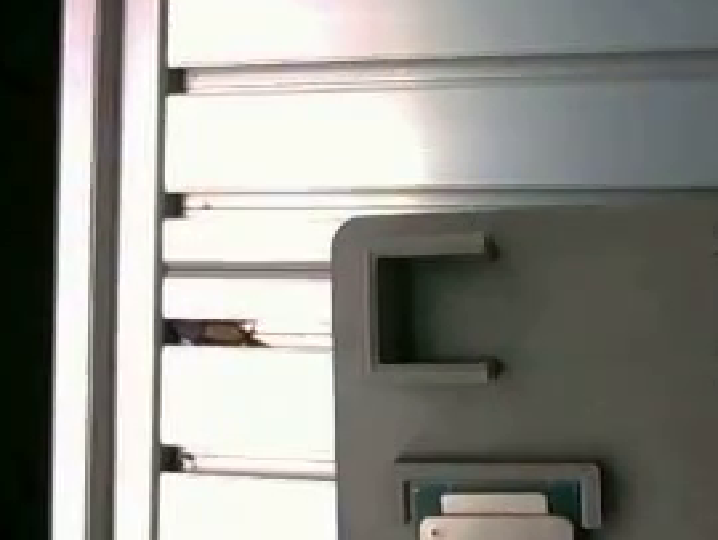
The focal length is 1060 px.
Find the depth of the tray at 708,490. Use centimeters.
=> 29.0 cm.
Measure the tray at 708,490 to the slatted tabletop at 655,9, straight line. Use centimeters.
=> 13.5 cm.
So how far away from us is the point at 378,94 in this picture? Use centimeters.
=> 31.8 cm.
